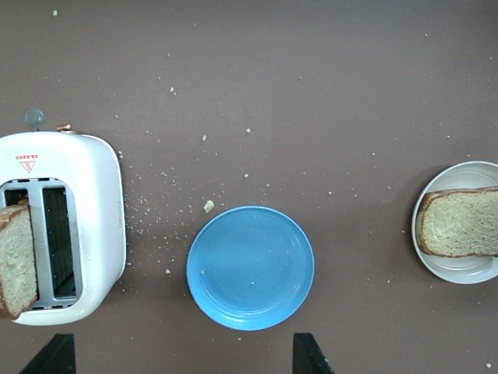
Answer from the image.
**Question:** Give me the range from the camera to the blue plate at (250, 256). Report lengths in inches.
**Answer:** 23.1 in

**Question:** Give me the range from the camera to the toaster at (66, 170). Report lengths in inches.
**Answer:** 15.8 in

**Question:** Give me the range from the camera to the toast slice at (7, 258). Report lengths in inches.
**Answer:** 14.0 in

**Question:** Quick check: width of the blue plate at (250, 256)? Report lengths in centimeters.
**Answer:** 19.7 cm

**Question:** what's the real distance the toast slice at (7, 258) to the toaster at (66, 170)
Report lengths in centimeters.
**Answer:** 10.8 cm

